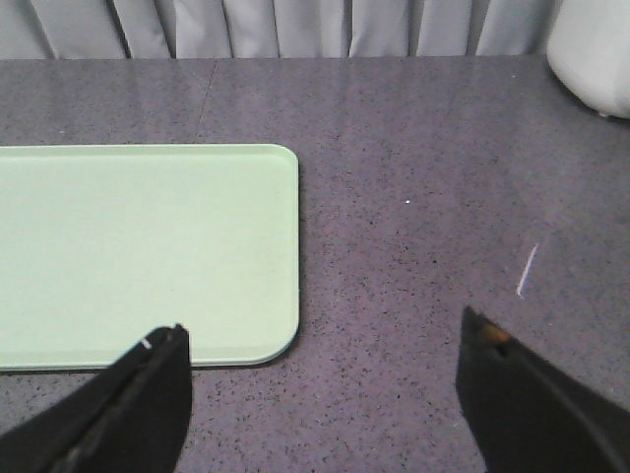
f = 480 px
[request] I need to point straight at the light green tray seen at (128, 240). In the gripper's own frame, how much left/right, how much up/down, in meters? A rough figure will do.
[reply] Left by 0.17 meters and down by 0.09 meters.
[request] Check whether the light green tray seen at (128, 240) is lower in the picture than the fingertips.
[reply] No.
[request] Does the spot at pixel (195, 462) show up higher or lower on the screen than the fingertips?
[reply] Lower.
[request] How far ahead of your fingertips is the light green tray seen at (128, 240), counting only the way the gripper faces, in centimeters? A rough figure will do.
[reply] Approx. 30 centimeters.
